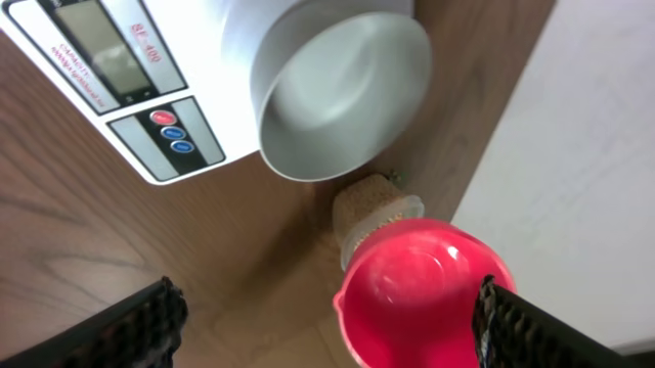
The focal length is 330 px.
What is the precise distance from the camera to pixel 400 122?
9.40 inches

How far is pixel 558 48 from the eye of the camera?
39.4 centimetres

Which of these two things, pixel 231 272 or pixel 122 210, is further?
pixel 231 272

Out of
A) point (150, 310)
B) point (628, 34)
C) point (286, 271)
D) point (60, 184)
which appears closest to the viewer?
point (150, 310)

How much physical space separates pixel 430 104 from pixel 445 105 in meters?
0.032

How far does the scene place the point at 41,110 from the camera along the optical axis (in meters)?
0.194

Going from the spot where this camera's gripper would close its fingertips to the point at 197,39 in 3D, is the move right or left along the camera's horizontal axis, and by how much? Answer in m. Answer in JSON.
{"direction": "left", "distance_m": 0.074}

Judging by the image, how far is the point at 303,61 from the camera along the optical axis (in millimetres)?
213

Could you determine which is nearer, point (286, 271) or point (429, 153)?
point (429, 153)

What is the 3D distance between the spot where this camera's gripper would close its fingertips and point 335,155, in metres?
0.166

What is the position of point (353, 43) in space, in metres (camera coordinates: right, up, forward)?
(0.015, 0.093, 0.218)

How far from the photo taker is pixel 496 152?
1.880 ft

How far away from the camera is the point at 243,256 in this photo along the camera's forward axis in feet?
1.439

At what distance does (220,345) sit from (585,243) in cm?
66.6

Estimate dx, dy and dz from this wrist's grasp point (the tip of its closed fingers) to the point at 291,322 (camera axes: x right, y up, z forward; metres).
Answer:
(-0.091, -0.293, 0.689)

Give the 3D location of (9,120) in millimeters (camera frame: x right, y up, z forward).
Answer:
(-185, 37, 190)

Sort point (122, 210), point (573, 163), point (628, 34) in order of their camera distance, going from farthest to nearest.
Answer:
point (573, 163) → point (628, 34) → point (122, 210)

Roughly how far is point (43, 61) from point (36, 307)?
0.884ft

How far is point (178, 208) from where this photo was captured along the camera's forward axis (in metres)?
0.311

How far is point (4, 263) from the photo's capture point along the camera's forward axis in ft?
0.852

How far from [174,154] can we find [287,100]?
93 mm

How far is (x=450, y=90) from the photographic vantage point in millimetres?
392

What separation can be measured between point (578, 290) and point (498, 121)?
1.068 feet

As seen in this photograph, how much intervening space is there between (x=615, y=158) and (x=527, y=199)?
6.88 inches

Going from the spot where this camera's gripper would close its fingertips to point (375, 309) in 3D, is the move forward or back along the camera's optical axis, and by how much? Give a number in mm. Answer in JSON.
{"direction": "forward", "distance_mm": 50}

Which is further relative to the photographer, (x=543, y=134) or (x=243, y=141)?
(x=543, y=134)

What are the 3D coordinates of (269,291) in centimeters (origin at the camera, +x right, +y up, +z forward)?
(-10.5, -18.6, 57.5)
